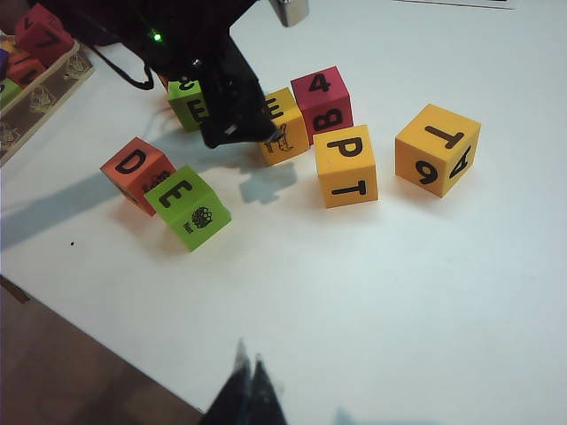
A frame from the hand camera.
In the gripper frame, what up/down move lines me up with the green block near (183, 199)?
101 mm down
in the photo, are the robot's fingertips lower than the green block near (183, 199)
yes
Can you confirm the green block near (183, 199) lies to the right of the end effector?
no
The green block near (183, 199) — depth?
367 mm
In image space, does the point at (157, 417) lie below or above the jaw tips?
below
